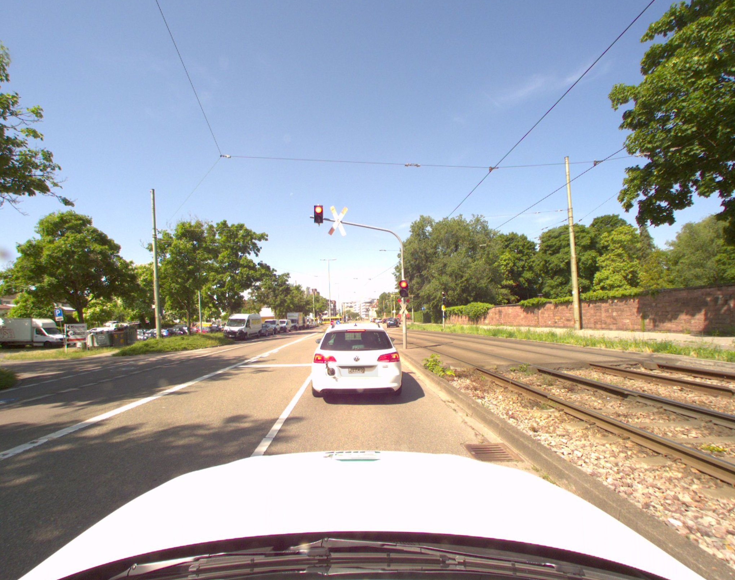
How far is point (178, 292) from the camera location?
26.0 meters

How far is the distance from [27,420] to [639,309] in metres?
23.5

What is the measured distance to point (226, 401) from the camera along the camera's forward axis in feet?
21.3

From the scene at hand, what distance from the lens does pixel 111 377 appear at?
10393mm

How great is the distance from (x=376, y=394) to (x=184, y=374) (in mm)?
6947

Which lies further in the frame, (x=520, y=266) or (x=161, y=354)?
(x=520, y=266)

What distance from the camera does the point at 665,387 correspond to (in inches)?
281

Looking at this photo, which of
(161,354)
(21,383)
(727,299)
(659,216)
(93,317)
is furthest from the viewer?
(93,317)

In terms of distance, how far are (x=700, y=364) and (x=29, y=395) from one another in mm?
16644

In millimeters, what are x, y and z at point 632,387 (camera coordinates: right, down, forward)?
(5226, 1936, 7133)

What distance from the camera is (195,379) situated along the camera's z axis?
8828 mm

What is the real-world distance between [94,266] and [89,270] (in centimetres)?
267

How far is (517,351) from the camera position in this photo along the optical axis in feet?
42.7

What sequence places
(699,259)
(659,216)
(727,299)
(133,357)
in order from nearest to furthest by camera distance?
(727,299) < (659,216) < (133,357) < (699,259)

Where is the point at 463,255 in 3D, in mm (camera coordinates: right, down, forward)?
(13763, -4765, 52231)

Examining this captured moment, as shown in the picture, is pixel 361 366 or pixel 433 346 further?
pixel 433 346

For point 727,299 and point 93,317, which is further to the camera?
point 93,317

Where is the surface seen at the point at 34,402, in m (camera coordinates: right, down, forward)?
(-7.24, 2.40, 7.01)

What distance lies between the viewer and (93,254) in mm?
22491

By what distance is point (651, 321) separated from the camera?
17.9 m

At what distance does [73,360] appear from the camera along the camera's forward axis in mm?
18182

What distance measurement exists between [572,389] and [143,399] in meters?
8.63

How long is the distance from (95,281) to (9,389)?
62.5ft
